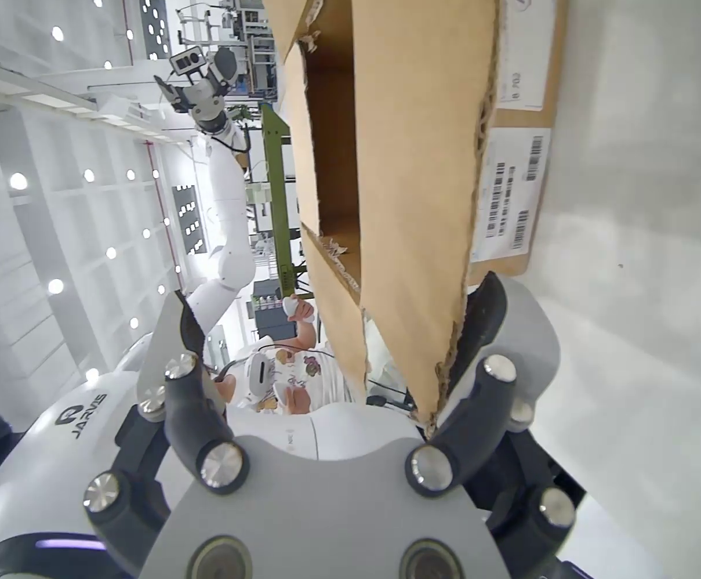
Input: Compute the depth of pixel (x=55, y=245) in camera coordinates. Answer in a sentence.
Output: I'd estimate 3.708 m.
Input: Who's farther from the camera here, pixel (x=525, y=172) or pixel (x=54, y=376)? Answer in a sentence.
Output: It's pixel (x=54, y=376).
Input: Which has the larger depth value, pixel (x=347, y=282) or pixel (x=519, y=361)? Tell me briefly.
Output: Looks like pixel (x=347, y=282).
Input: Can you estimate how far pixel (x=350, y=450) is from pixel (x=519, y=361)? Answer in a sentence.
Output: I get 0.384 m.
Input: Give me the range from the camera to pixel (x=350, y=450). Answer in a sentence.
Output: Its depth is about 0.398 m.
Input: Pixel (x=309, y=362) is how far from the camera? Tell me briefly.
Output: Roughly 0.909 m from the viewpoint.
